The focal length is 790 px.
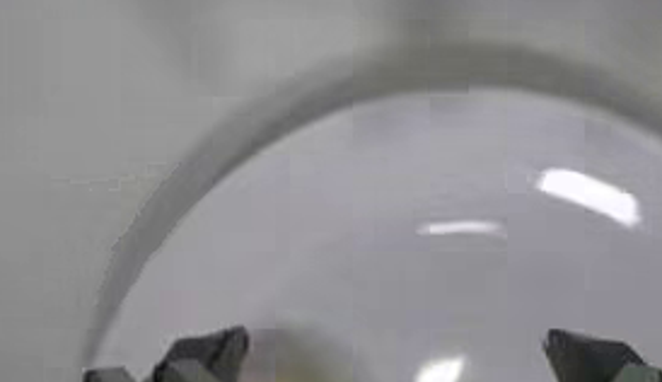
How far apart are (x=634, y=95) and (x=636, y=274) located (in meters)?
0.077

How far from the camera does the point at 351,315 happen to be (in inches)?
13.12

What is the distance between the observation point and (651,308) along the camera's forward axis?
334 millimetres

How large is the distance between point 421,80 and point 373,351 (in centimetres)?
11.6

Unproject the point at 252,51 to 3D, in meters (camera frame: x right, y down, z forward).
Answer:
(-0.033, -0.060, 0.338)

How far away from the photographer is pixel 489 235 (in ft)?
1.091

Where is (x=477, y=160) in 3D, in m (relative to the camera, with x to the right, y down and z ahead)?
(0.061, -0.013, 0.328)

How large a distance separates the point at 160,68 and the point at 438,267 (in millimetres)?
144

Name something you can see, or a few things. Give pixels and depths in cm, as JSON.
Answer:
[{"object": "white plate", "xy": [549, 233], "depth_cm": 33.2}]

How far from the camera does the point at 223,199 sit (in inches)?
12.61

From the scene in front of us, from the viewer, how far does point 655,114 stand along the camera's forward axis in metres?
0.339

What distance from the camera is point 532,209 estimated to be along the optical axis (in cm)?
33.1

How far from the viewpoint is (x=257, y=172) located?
320 mm

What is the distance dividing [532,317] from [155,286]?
0.515ft

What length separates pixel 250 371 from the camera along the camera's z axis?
1.090 ft
